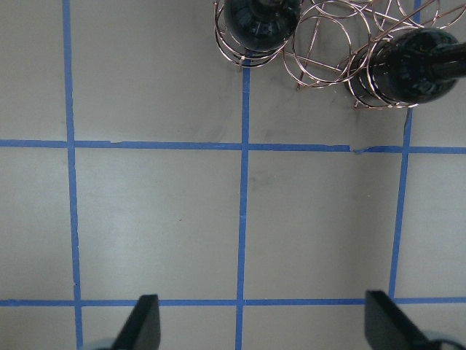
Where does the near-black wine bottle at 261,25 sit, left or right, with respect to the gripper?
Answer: right
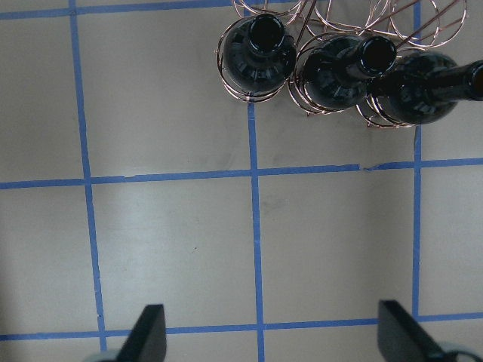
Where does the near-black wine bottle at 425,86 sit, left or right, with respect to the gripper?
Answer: right
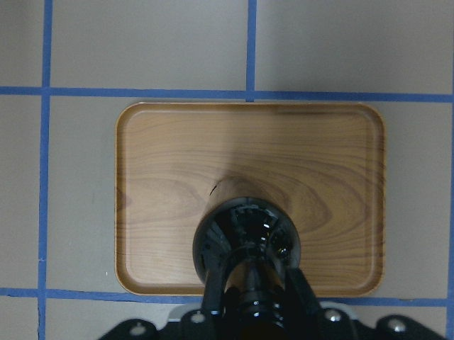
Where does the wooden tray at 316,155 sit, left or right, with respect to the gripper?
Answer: right
